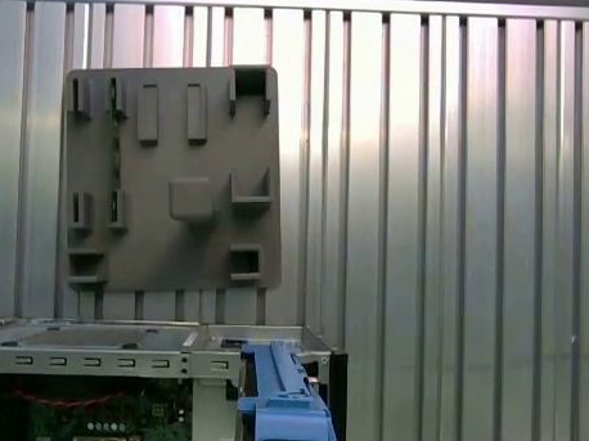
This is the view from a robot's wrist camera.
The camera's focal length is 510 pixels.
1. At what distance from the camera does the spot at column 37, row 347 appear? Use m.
0.311 m
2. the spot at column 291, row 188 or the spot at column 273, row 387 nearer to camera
the spot at column 273, row 387
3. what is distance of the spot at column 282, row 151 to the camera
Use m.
0.514 m
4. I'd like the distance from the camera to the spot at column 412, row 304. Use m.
0.512 m
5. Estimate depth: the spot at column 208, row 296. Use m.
0.490 m
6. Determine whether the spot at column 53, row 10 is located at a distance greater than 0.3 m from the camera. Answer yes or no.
yes
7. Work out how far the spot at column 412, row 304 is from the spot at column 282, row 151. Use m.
0.200 m
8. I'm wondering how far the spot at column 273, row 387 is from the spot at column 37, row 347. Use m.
0.234 m
